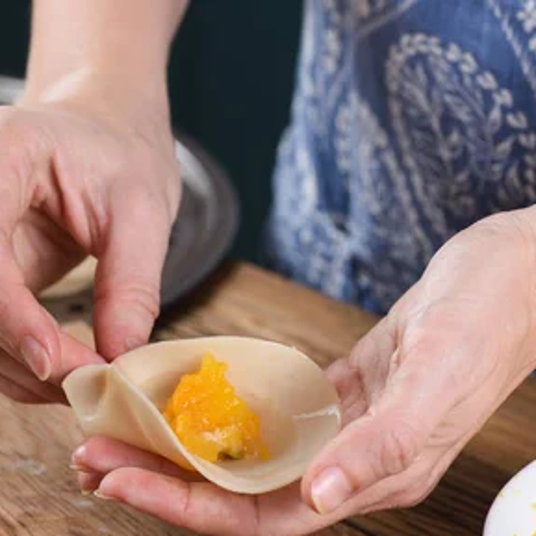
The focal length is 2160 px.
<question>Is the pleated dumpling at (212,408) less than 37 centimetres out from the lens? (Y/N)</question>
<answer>N</answer>
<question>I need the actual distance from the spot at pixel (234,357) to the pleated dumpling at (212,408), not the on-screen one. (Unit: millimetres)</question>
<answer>33</answer>
